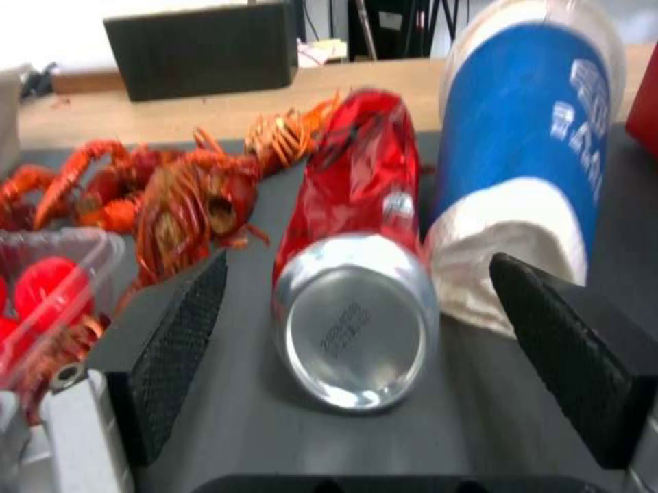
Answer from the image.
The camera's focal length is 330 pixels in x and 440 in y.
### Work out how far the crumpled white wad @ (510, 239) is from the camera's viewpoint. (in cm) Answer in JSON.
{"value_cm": 12.2}

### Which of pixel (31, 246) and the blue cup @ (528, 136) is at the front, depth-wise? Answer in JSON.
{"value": "blue cup @ (528, 136)"}

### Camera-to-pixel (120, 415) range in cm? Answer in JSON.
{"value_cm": 7.3}

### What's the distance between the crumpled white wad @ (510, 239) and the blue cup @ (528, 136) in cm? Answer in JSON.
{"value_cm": 3.4}

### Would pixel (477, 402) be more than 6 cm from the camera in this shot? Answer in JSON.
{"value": true}

